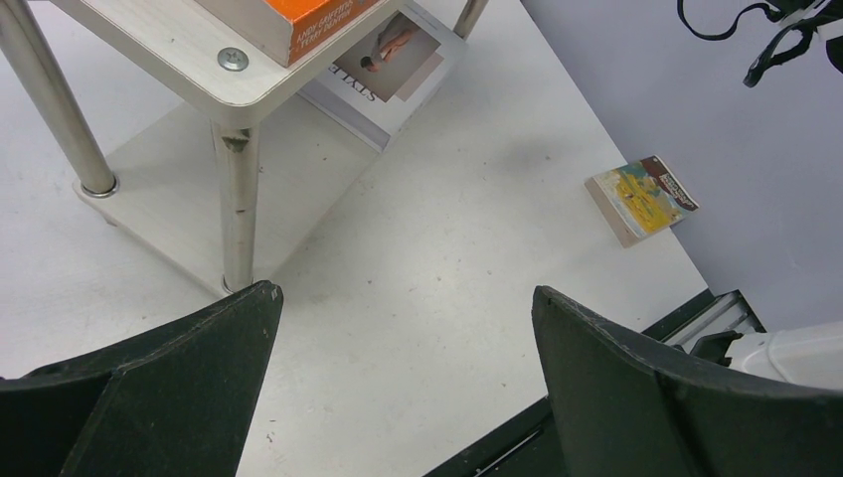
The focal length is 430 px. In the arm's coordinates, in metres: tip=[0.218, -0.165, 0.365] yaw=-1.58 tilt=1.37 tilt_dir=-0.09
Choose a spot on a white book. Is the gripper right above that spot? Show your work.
White book: at (382, 79)
Where the gripper would land: (289, 402)
Gap right in the picture ≈ 0.046 m
Gap up in the picture ≈ 0.365 m
Picture right, in the arm's axes = (cos(yaw), sin(yaw)) = (cos(-1.58), sin(-1.58)) = (-0.009, -1.000)
Picture up, in the arm's axes = (-sin(yaw), cos(yaw)) = (1.000, -0.009)
Move = gap right × picture right + gap up × picture up = 0.046 × (-0.009, -1.000) + 0.365 × (1.000, -0.009) = (0.365, -0.049) m
Goal = tip + move = (0.218, -0.165) + (0.365, -0.049) = (0.583, -0.214) m
Length of the move = √(0.365² + (-0.049)²) = 0.368 m
Lined up (within 0.02 m)? 0.368 ≥ 0.02, so no
